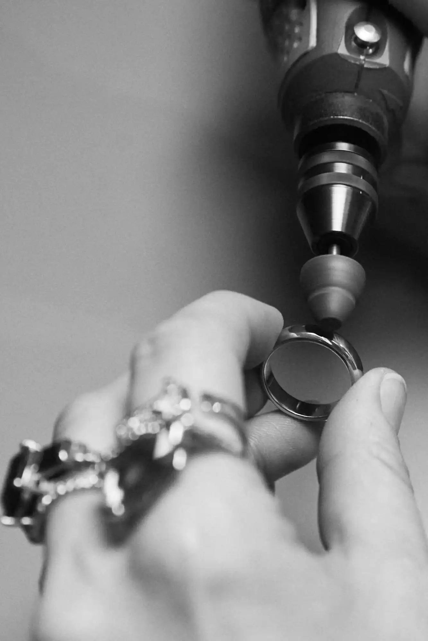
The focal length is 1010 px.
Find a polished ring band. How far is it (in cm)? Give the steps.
Position in the image: (318, 339)
Opposite edges: (281, 409), (335, 332)
Apparent size = √((335 - 281)² + (409 - 332)²) = 94 px
Physical size ≈ 2.0 cm
Depth = focal length × physical size / apparent size = 1010 × 2.0 / 94 = 21.5 cm
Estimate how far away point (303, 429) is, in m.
0.215
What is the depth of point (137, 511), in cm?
16.1
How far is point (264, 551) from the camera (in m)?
0.156
